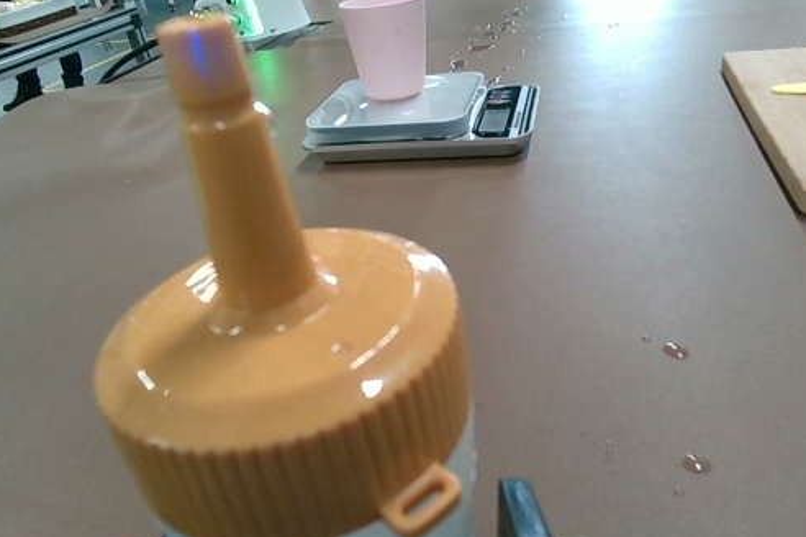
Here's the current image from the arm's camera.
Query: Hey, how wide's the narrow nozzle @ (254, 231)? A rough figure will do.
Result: Somewhere near 1 cm.
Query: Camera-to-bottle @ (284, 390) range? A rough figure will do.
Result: Looks like 7 cm.
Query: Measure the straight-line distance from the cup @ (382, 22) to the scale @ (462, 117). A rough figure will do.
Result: Approximately 10 cm.
